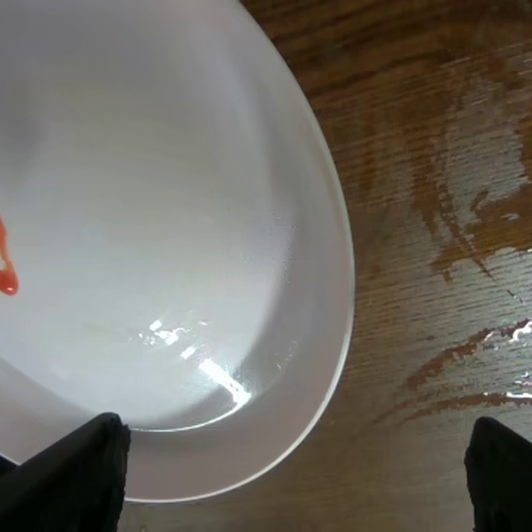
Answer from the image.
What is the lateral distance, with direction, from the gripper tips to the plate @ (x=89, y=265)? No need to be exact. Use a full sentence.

To be in line with the plate @ (x=89, y=265), the fingertips should slide 7cm left.

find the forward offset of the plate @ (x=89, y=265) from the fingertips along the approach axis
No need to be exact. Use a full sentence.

Counting only the direction the gripper points, the plate @ (x=89, y=265) is ahead of the jaw tips by 9cm.

